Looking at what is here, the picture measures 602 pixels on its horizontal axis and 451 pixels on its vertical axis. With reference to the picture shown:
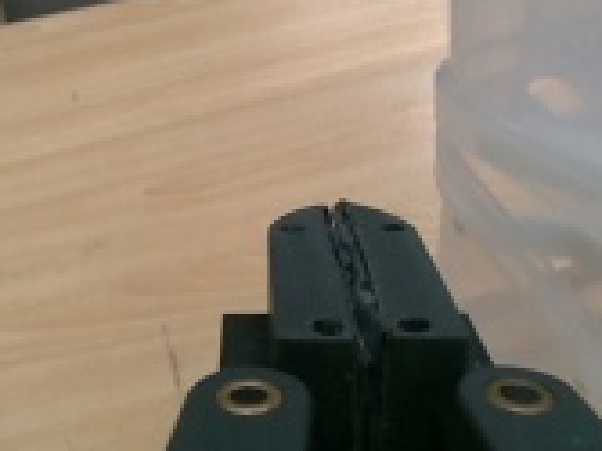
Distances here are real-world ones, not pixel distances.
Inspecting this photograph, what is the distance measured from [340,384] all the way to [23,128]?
359 mm

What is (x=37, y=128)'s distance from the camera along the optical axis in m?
0.399

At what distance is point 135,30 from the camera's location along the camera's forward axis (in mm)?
463

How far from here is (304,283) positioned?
0.093 metres

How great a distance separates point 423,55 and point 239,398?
38.9 cm

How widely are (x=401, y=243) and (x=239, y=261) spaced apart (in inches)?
9.14

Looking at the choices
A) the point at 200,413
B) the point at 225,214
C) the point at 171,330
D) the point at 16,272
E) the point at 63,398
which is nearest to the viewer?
the point at 200,413

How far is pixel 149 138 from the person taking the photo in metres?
0.392

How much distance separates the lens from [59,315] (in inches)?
12.38

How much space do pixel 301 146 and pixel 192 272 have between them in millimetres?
94

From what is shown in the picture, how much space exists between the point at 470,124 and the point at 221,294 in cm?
14.6

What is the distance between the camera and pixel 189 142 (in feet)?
1.279

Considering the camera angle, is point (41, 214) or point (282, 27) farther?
point (282, 27)

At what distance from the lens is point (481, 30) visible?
0.642 feet

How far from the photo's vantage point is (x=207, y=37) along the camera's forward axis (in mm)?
456

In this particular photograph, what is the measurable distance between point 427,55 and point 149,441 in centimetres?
26.8

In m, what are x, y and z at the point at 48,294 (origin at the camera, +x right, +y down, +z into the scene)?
(-0.107, 0.029, 0.323)

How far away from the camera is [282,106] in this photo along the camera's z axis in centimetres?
40.9

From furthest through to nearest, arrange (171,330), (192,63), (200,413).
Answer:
(192,63) > (171,330) > (200,413)

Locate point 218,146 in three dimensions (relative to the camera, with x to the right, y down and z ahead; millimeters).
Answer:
(-42, -40, 388)

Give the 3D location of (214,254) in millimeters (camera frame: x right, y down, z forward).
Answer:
(-38, 13, 338)

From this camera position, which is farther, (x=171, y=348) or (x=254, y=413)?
(x=171, y=348)

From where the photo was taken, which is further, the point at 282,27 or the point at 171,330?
the point at 282,27
